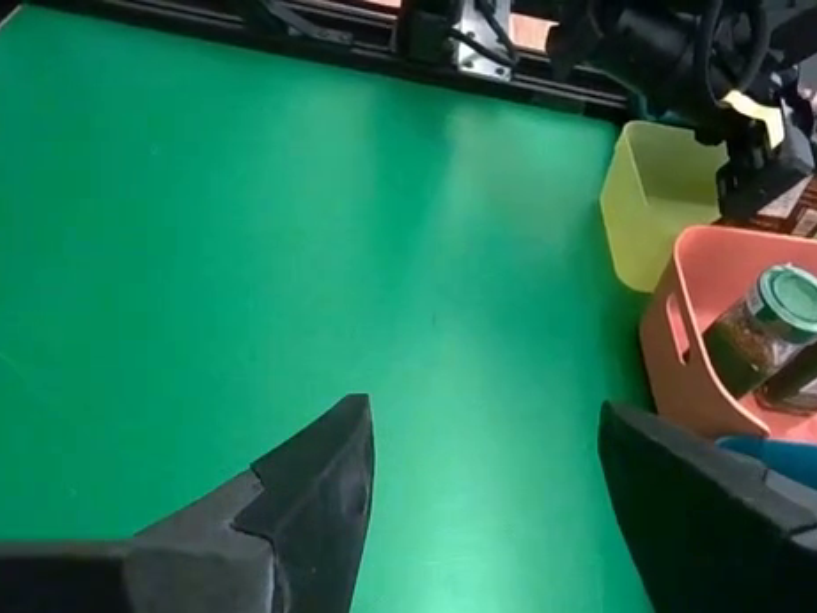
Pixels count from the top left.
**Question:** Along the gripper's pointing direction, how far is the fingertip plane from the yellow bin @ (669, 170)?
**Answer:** ~399 mm

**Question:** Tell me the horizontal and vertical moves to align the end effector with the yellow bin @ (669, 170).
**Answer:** right 183 mm and up 7 mm

